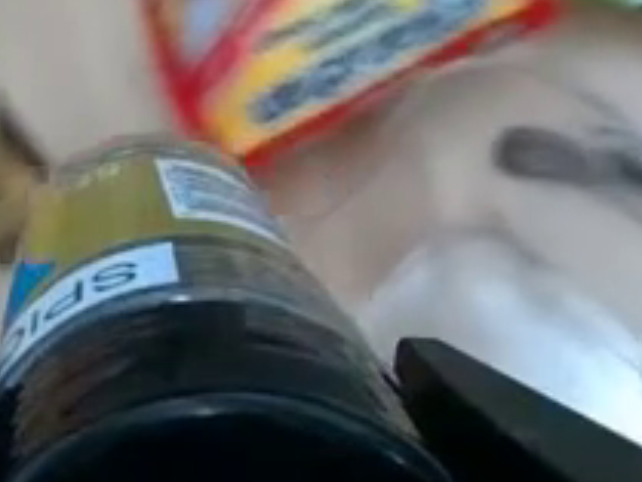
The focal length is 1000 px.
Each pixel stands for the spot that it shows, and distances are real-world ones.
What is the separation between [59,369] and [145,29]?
38.9 cm

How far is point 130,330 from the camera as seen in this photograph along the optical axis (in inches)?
3.33

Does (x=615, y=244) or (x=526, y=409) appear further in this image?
(x=615, y=244)

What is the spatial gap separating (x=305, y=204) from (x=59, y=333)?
32.8 centimetres

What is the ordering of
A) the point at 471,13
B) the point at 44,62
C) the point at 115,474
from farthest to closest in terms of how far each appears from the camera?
1. the point at 44,62
2. the point at 471,13
3. the point at 115,474

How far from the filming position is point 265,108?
387 mm

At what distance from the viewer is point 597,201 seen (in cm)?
40.5

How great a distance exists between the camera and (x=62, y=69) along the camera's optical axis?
1.474ft

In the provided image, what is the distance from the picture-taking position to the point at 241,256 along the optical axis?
0.10 m

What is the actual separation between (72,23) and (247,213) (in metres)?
0.36

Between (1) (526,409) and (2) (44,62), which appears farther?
(2) (44,62)

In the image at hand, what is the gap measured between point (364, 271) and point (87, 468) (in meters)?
0.34

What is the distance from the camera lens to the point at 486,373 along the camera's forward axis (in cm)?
9.9

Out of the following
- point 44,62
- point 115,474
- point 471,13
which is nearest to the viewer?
point 115,474

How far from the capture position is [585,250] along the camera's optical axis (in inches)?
15.73

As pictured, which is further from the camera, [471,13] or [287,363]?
[471,13]

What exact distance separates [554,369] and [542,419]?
0.31 metres

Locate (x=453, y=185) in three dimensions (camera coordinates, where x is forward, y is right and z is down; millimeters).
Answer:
(413, 49, -22)

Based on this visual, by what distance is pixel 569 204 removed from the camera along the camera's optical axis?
406 millimetres

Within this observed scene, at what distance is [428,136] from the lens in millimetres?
421

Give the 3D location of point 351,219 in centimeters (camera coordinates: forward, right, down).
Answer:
(41.2, 1.0, -0.9)

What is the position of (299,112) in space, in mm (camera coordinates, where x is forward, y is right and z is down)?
(385, -10, -49)

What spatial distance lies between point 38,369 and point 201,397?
20 mm
